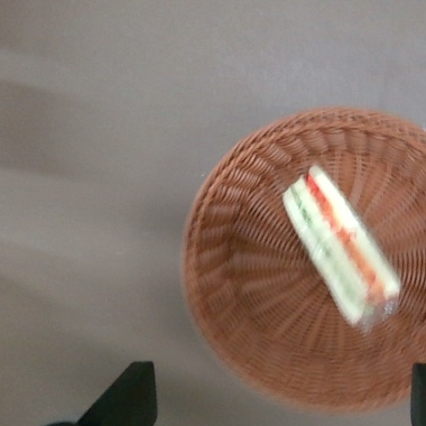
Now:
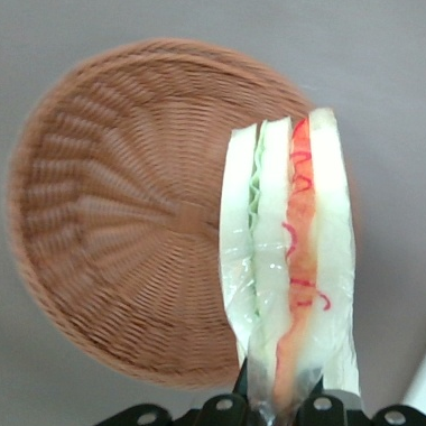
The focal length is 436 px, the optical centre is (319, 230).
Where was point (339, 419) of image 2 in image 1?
on the gripper
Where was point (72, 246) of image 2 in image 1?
[232, 300]
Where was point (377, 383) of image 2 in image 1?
out of view
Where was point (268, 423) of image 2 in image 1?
moved
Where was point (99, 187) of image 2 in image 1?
[248, 245]
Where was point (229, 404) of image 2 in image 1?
on the gripper
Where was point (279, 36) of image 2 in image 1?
[391, 86]
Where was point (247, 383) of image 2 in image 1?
on the gripper
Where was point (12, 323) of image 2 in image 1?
[180, 376]
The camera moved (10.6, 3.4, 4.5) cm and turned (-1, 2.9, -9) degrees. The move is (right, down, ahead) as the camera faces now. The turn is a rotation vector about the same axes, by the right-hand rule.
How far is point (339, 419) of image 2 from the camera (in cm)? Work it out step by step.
In image 1: it moves with the camera, so can't triangulate
Depth by eye ≈ 11.0 cm
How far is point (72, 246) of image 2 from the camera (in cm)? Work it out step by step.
In image 1: (232, 300)
Lens distortion: small
Corrected for the turn = (232, 300) rotated by (1, -2.9, 9) degrees = (200, 277)
Parallax in x = 200 − 72 = 128 px
Pixels from centre = 200 − 319 = -119 px
Depth = (focal length × move right − pixels from centre × move ahead) / parallax = (436 × 10.6 − (-119) × 4.5) / 128 = (4621.6 − (-535.5)) / 128 = 5157.1 / 128 = 40.3 cm
